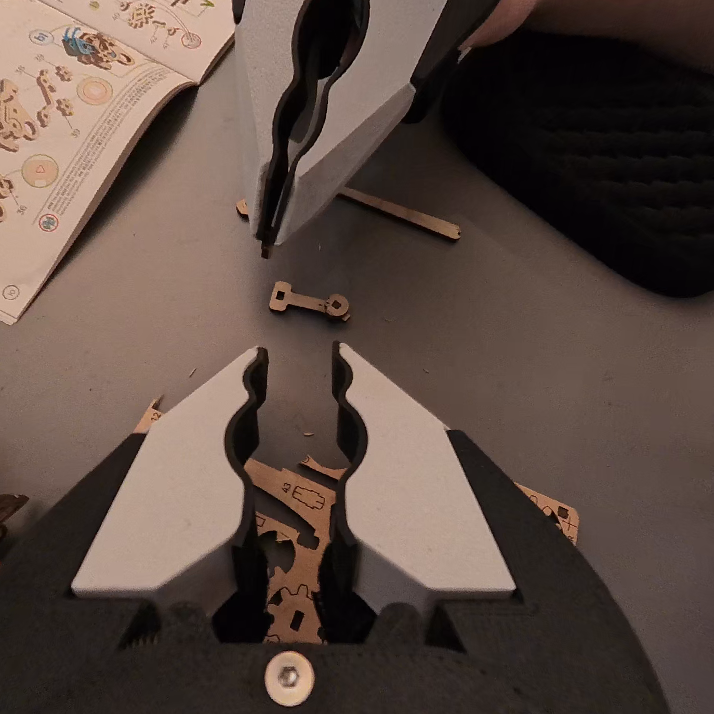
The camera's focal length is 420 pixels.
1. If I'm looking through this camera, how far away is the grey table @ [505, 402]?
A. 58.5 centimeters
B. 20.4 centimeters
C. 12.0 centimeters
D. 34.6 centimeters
B.
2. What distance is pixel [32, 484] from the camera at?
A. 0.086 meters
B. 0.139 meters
B.
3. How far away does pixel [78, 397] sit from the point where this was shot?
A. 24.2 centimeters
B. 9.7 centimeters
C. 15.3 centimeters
C.
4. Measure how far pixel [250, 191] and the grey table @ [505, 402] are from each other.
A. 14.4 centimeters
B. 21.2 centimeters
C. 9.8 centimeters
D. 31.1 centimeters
A.
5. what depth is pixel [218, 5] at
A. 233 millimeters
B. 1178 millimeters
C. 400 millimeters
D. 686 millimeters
A.
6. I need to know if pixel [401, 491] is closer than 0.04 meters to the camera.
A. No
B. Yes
A.
